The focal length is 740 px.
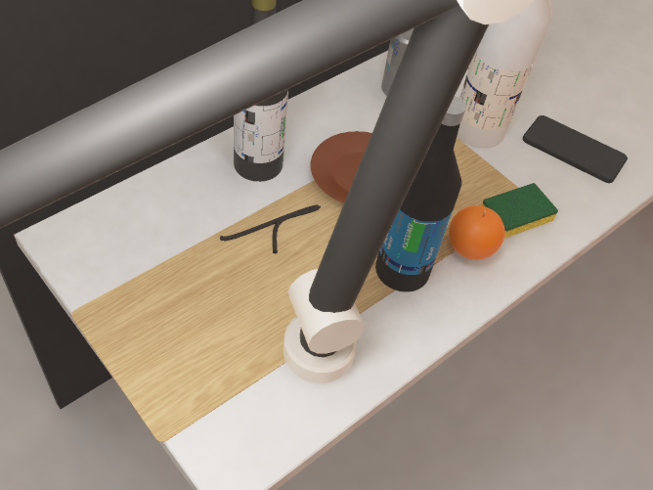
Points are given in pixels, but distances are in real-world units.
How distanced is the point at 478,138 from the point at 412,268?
323 millimetres

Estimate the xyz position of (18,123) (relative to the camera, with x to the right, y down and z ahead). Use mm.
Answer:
(-465, -183, 1099)

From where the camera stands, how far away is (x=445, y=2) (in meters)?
0.534

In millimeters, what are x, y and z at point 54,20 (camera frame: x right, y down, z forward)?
(-382, -316, 1025)

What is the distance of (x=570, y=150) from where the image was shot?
1215 millimetres

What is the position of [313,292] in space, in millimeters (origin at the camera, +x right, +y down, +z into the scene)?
(-15, 54, 831)

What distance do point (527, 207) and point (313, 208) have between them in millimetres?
313

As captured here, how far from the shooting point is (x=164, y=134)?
54.1 cm

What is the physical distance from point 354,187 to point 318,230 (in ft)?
1.190

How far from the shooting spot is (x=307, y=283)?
0.855 meters

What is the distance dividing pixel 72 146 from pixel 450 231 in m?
0.625

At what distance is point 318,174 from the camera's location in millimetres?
1120

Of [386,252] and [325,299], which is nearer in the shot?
[325,299]

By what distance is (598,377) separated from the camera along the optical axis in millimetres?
1922

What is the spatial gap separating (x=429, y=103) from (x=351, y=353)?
39.3 centimetres

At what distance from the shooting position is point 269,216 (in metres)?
1.078

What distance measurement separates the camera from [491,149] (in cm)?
121.1

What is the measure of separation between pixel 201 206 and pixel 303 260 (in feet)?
0.574

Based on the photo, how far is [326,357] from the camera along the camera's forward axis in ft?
2.967
